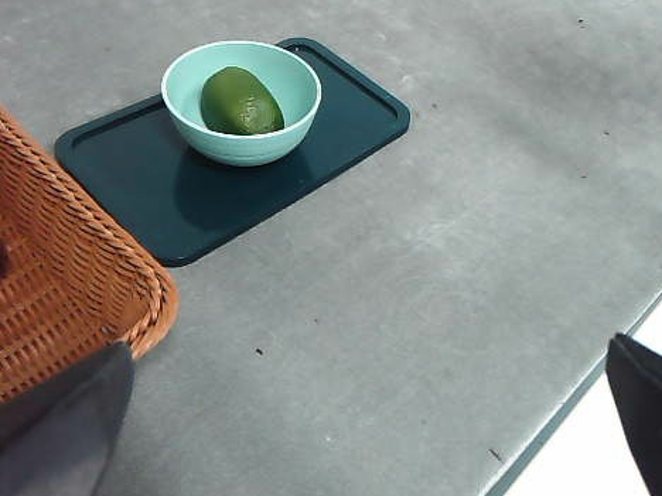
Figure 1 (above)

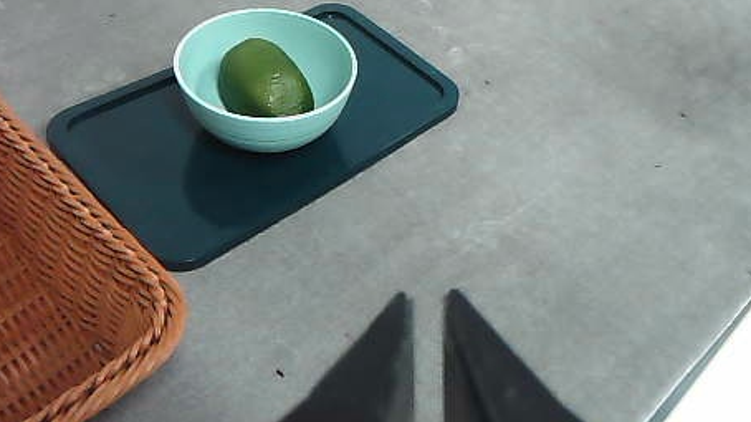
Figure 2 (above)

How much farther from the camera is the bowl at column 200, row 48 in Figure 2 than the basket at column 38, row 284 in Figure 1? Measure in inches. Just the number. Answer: 4.5
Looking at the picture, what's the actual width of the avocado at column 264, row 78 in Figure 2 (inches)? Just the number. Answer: 2.3
